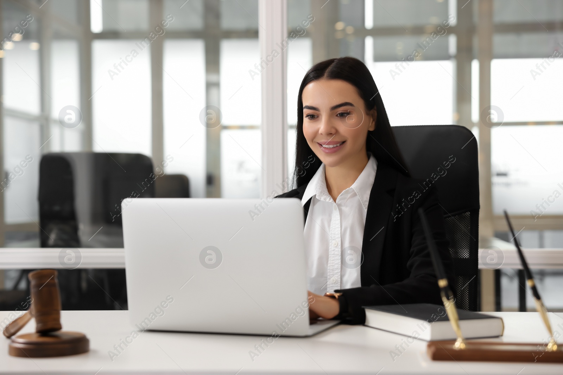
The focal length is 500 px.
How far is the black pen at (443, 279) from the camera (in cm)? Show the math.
Opposite edges: (421, 207), (458, 349)
Physical size across the line of sight ≈ 24.7 cm
Apparent size = √((458 - 421)² + (349 - 207)²) = 147 px
Depth = focal length × physical size / apparent size = 500 × 24.7 / 147 = 84.0 cm
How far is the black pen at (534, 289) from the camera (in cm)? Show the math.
Opposite edges: (506, 211), (550, 351)
Physical size across the line of sight ≈ 25.2 cm
Apparent size = √((550 - 506)² + (351 - 211)²) = 147 px
Depth = focal length × physical size / apparent size = 500 × 25.2 / 147 = 85.7 cm
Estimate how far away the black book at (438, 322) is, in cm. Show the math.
Opposite edges: (364, 323), (503, 323)
Physical size across the line of sight ≈ 26.7 cm
Apparent size = 503 - 364 = 139 px
Depth = focal length × physical size / apparent size = 500 × 26.7 / 139 = 96.0 cm
